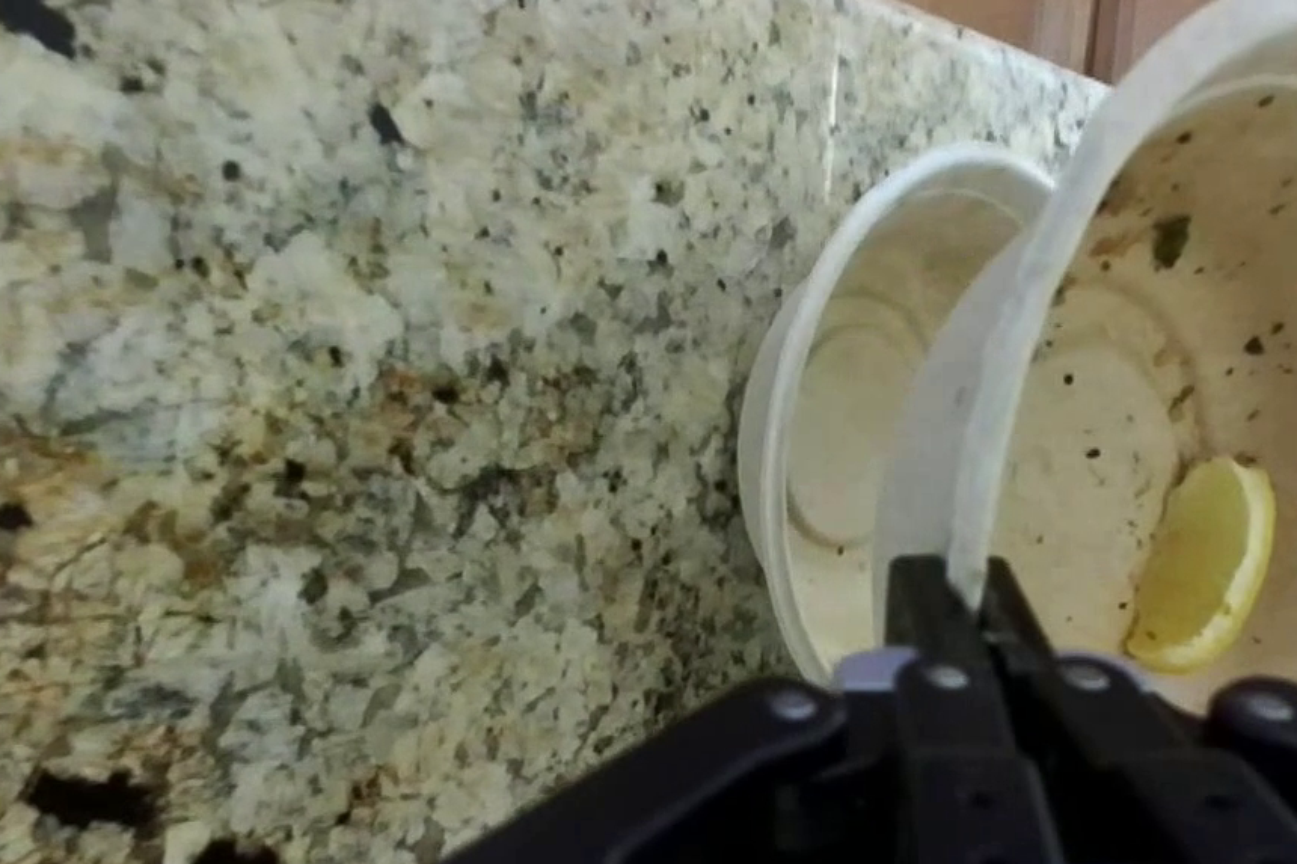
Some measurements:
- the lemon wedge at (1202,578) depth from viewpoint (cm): 27.5
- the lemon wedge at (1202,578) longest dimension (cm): 5.5
